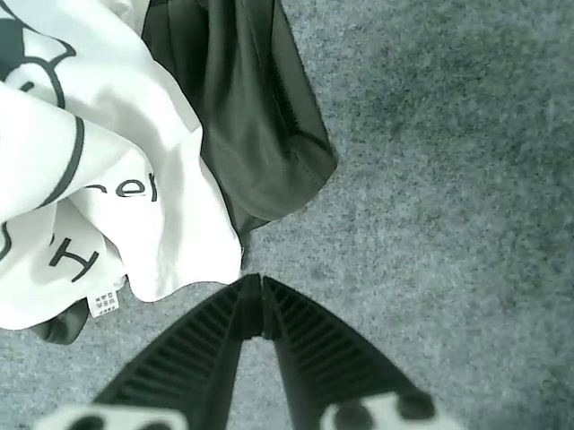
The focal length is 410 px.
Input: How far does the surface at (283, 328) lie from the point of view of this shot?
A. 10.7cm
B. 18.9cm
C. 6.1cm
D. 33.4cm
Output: A.
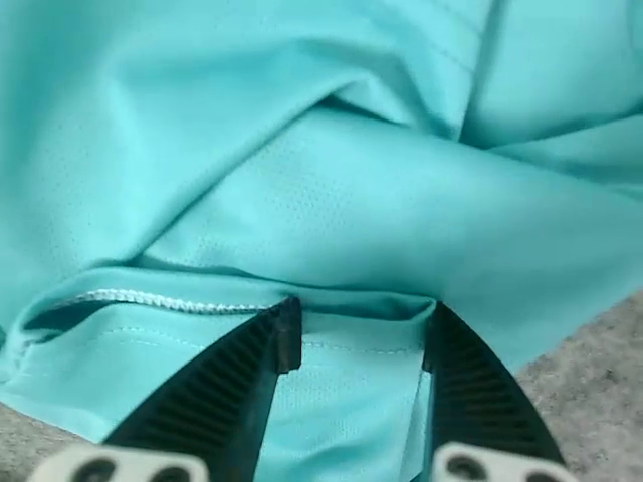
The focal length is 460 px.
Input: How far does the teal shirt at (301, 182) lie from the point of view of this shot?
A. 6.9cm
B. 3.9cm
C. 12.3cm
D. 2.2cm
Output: C.
